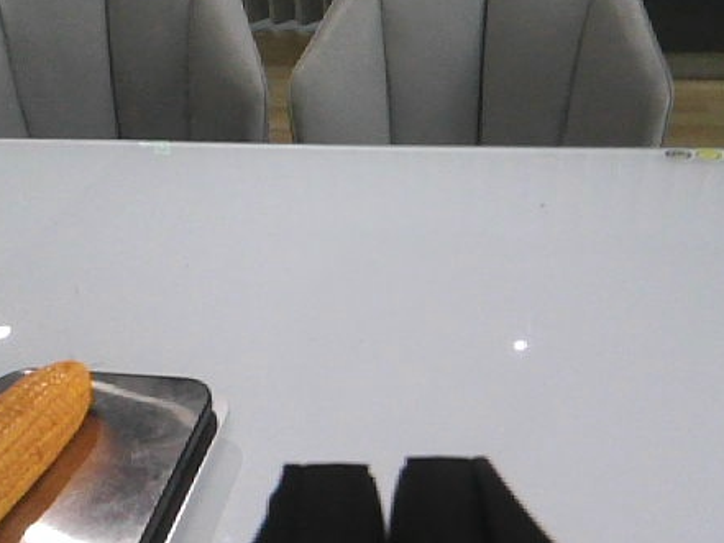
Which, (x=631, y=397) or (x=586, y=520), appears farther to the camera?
(x=631, y=397)

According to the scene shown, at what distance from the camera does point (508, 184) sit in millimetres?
764

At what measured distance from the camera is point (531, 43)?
106.0cm

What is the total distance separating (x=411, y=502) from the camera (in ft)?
0.341

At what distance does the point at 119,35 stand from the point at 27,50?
127 mm

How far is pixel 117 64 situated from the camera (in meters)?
1.177

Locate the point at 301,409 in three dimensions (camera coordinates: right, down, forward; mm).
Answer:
(-38, 86, 504)

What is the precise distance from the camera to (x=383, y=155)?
837 millimetres

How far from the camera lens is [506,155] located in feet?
2.691

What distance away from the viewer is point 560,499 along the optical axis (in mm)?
430

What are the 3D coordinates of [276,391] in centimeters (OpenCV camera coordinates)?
(-5.5, 7.7, 51.9)

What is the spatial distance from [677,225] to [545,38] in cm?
45.2

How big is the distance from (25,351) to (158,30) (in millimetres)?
684

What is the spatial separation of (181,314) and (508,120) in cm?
64.4

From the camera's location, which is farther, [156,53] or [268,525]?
[156,53]

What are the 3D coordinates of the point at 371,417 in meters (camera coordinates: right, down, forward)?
(0.006, 0.090, 0.493)

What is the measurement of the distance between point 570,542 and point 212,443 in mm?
200

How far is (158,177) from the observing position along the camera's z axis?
0.819 meters

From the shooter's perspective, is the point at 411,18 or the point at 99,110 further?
the point at 99,110

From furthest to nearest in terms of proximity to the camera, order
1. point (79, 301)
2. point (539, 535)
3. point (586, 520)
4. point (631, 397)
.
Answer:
point (79, 301) → point (631, 397) → point (586, 520) → point (539, 535)

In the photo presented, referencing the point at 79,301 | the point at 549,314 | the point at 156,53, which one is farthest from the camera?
the point at 156,53

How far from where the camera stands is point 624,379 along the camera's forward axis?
1.683 feet

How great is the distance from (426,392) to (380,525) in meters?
0.417
